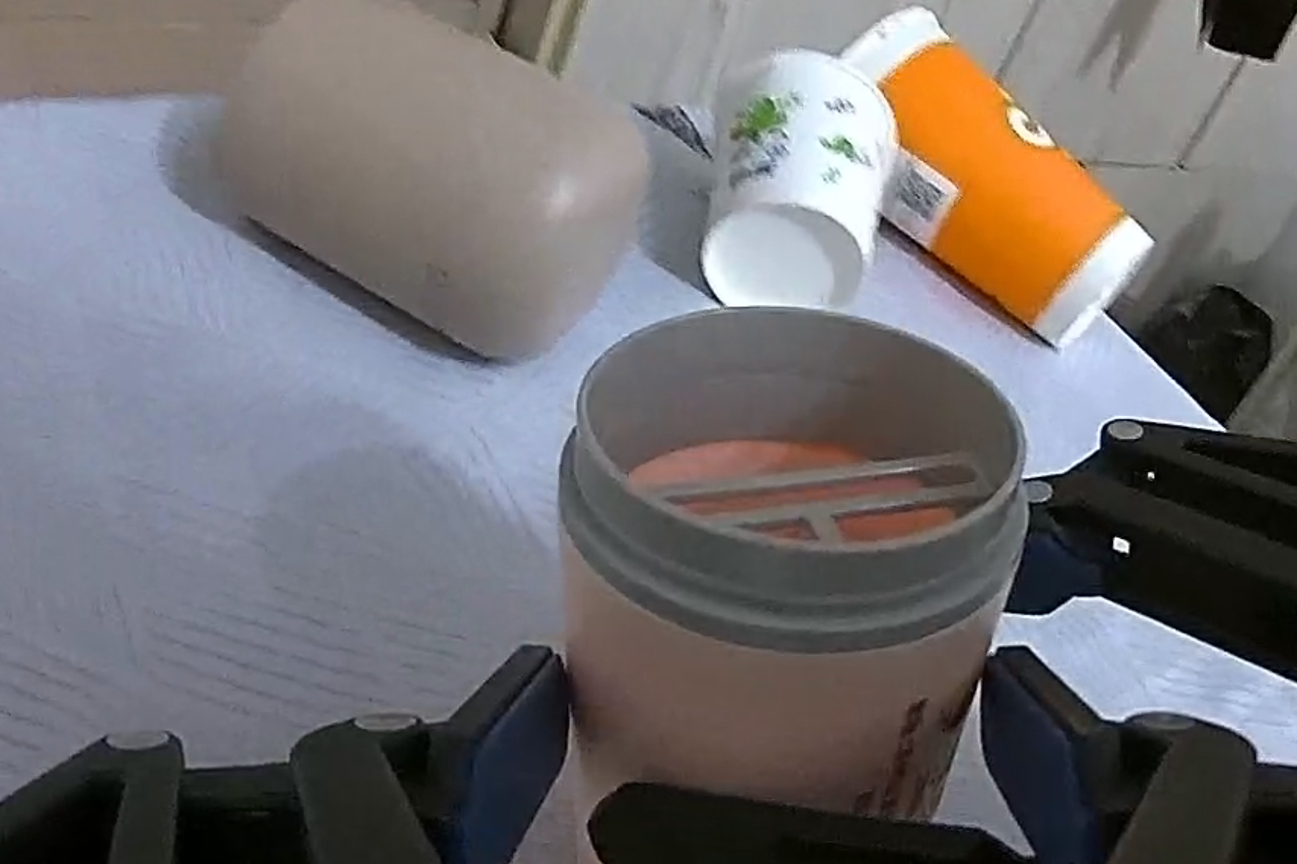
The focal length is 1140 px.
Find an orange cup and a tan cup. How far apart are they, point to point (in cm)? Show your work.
Orange cup: pixel (981, 189), depth ≈ 42.5 cm
Tan cup: pixel (805, 668), depth ≈ 12.2 cm
Difference in the image plane ≈ 13.6 cm
Depth difference = 42.5 − 12.2 = 30.3 cm
Distance = √(difference in the image plane² + depth difference²) = √(13.6² + 30.3²) = 33.2 cm
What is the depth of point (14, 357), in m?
0.235
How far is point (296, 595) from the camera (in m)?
0.226
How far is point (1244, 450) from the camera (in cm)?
19.5
